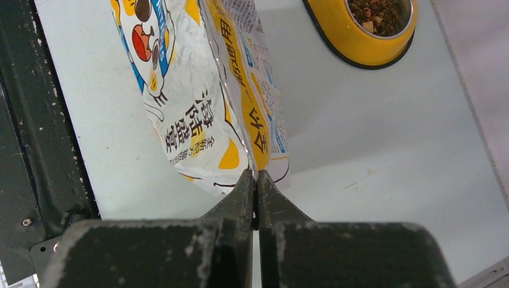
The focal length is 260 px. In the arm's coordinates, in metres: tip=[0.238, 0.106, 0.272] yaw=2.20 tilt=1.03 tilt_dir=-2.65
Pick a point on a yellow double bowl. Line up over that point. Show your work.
Yellow double bowl: at (366, 50)
Spot straight below the gripper: (222, 177)
Offset right in the image ≈ 0.254 m
Offset up in the image ≈ 0.222 m
Image right, in the arm's axes = (cos(yaw), sin(yaw)) = (cos(2.20), sin(2.20)) = (-0.589, 0.808)
Image up, in the arm's axes = (-sin(yaw), cos(yaw)) = (-0.808, -0.589)
Move = offset right × image right + offset up × image up = 0.254 × (-0.589, 0.808) + 0.222 × (-0.808, -0.589) = (-0.329, 0.074) m
Goal = tip + move = (0.238, 0.106) + (-0.329, 0.074) = (-0.091, 0.180) m
Distance to move = √((-0.329)² + 0.074²) = 0.337 m
Lined up already (within 0.02 m)? 0.337 ≥ 0.02, so no
